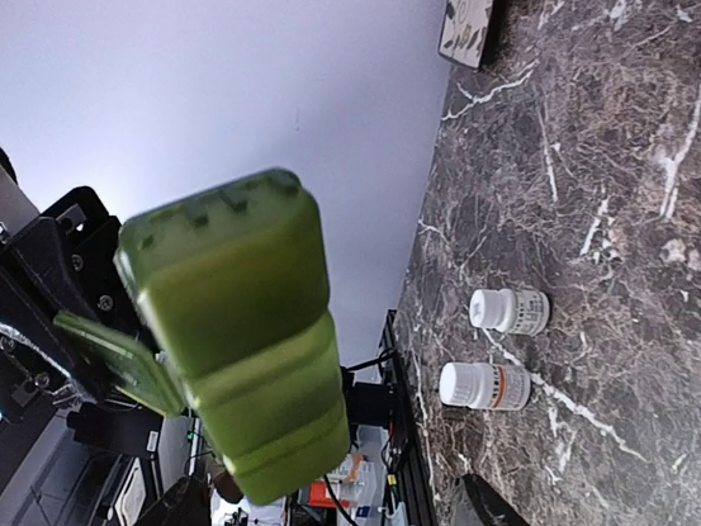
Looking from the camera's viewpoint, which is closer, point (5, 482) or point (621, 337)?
point (621, 337)

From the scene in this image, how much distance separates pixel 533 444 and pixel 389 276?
0.503 meters

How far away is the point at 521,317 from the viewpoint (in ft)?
0.884

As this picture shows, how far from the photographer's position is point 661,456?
0.486ft

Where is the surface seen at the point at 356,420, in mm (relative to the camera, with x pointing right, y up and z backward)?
(10, -216, -573)

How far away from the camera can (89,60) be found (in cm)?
58.9

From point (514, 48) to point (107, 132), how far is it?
2.070ft

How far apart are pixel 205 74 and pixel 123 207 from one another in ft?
0.894

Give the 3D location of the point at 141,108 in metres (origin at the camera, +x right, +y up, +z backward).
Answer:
(-0.342, 0.259, -0.630)

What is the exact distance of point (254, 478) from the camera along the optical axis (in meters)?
0.102

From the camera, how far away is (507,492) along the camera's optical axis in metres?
0.270

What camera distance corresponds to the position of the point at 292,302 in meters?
0.085

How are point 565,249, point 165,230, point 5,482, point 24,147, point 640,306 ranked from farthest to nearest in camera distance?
point 5,482, point 24,147, point 565,249, point 640,306, point 165,230

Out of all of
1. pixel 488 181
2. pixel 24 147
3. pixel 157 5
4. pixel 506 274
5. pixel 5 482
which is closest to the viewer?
pixel 506 274

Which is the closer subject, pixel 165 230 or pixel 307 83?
pixel 165 230

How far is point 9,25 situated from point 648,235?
0.946 meters

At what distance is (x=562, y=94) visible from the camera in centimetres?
28.3

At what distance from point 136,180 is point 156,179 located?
0.127 feet

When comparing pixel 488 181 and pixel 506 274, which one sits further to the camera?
pixel 488 181

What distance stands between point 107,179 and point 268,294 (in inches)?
28.75

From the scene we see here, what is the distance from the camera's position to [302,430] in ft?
0.337

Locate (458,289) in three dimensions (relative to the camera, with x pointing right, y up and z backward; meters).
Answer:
(0.116, -0.028, -0.459)

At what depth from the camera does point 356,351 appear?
0.815 m
